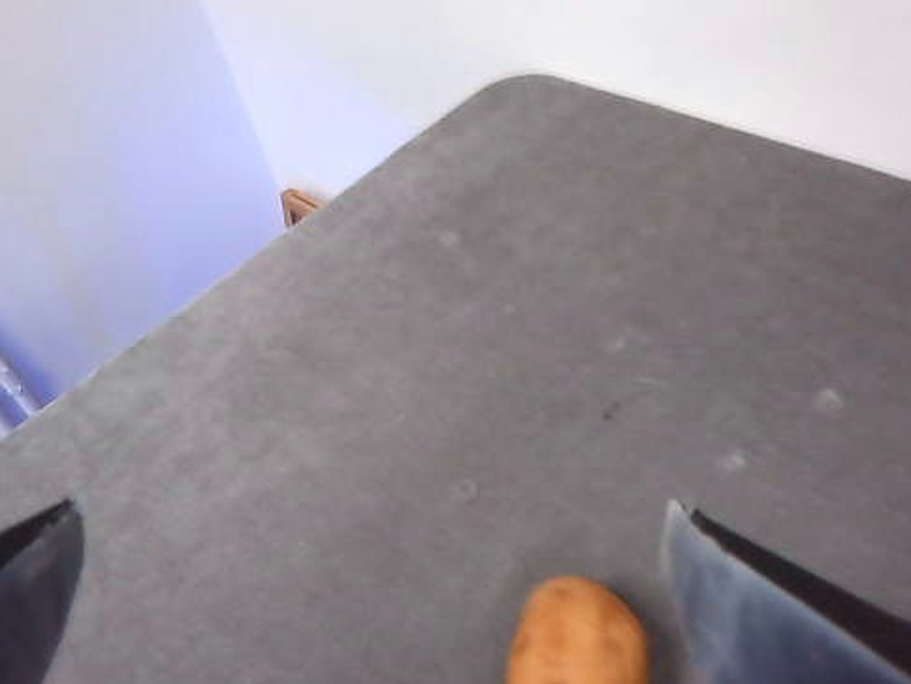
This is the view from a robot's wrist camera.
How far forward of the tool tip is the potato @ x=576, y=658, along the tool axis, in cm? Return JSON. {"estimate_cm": 19}
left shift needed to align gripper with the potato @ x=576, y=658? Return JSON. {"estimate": false}
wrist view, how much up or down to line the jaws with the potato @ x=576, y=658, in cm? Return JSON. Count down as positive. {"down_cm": 19}
